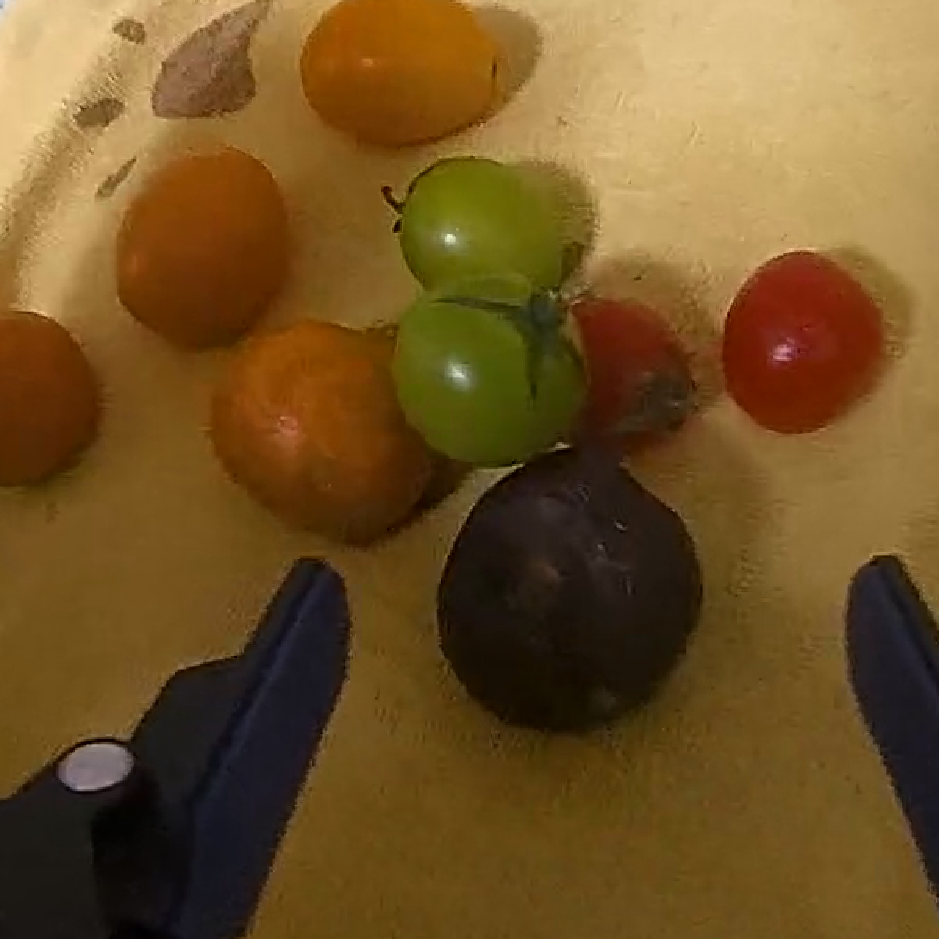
Question: If the image centre were the origin and the x-axis pointed left, would the red tomato @ (803, 335)'s x value be negative or positive?
Answer: negative

Question: Scanning the image from right to left, is the red tomato @ (803, 335) passed before the green fruit @ (491, 385)?
Answer: yes

